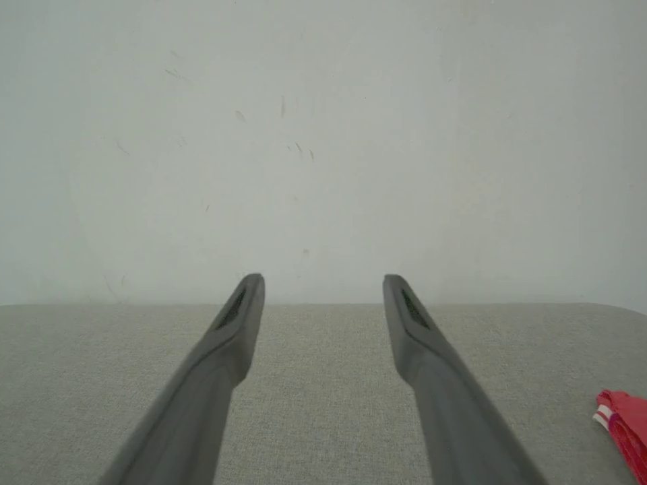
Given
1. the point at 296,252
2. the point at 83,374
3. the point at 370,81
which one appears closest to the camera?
the point at 83,374

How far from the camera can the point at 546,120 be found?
411 mm

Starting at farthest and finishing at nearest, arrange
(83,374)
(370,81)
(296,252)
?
1. (296,252)
2. (370,81)
3. (83,374)

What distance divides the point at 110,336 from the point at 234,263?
202mm

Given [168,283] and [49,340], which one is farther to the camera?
[168,283]

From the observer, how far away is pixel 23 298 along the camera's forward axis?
63.3 cm

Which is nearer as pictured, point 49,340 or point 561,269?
point 49,340

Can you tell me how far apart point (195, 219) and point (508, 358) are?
1.492ft

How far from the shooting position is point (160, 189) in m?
0.504

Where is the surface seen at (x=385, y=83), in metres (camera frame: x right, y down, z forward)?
(0.078, -0.201, 0.413)

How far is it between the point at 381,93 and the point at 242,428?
397 mm

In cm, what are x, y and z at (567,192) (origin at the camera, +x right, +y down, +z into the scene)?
(33.2, -6.8, 44.1)

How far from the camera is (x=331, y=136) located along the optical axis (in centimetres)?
44.5

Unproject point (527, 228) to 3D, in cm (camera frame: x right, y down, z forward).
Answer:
(29.3, -2.0, 46.9)

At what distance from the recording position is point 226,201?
0.500 metres

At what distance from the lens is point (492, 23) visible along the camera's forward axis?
14.84 inches

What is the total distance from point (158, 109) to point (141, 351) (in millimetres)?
320

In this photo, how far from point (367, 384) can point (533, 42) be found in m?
0.430

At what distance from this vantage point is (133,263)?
56.6cm

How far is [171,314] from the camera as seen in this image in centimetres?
43.5

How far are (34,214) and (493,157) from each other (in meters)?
0.730

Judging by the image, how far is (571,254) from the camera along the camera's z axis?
1.560 ft

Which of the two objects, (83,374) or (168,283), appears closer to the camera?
(83,374)
